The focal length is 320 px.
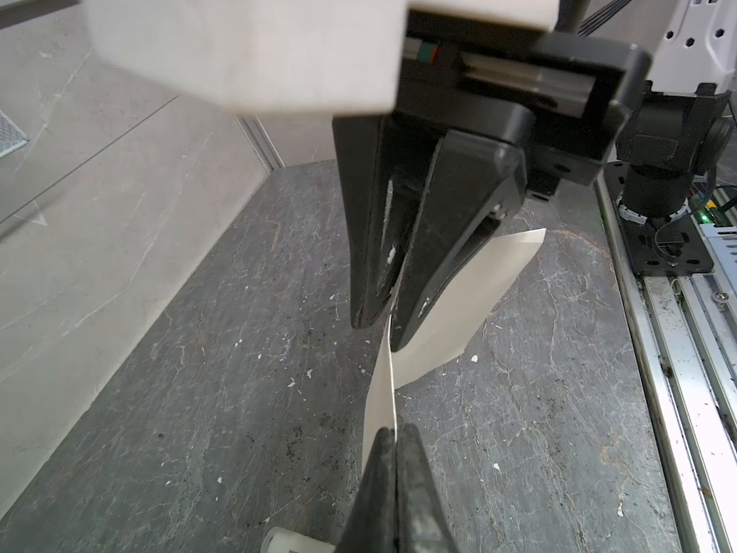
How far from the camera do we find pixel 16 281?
48.3cm

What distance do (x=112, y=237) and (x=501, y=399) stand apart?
0.64 metres

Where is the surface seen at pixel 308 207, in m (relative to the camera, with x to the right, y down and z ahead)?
(-0.121, -0.134, 0.675)

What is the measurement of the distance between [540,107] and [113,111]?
722 mm

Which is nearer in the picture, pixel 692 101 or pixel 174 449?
pixel 692 101

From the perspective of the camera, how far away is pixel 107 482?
1.397 ft

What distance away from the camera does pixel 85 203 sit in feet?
1.79

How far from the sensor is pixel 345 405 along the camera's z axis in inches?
14.61

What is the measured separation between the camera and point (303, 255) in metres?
0.57

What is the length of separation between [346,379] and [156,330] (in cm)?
38.5

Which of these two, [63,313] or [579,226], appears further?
[63,313]

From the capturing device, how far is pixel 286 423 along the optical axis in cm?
38.4

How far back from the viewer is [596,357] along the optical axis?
11.89 inches

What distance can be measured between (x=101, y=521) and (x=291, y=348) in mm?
256

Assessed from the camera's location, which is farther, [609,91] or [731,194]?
[731,194]

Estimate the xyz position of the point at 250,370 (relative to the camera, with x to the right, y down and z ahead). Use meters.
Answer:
(-0.155, 0.116, 0.455)

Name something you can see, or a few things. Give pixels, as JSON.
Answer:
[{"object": "letter", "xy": [381, 400]}]

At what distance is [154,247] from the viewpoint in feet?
2.09
